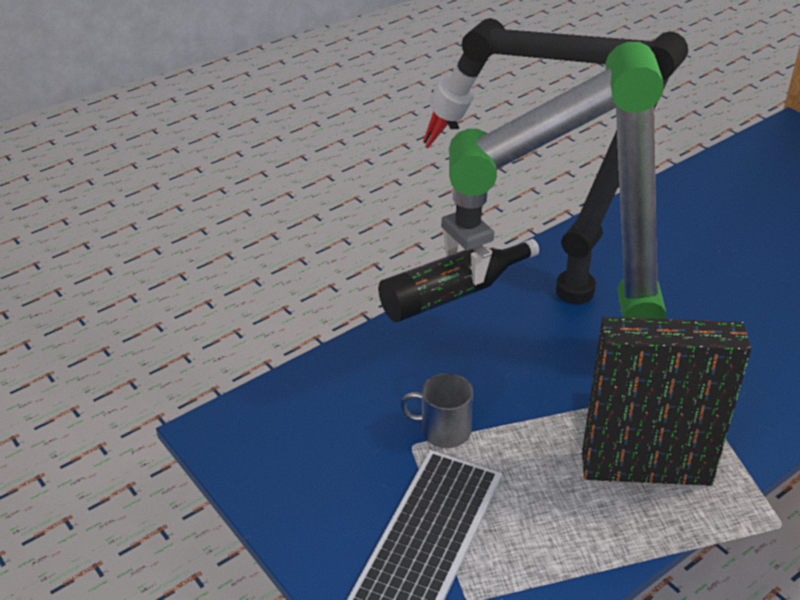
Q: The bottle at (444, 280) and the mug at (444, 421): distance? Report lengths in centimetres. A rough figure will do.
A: around 24 cm
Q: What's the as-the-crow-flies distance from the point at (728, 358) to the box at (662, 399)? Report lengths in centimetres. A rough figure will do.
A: around 12 cm
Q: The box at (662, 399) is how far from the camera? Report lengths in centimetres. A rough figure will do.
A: around 157 cm
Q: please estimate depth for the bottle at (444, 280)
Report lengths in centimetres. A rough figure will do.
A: around 173 cm
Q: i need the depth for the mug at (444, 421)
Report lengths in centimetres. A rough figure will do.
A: around 172 cm
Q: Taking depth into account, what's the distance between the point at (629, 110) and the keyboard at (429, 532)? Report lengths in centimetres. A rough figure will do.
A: around 71 cm
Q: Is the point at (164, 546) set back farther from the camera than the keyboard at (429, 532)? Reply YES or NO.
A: YES
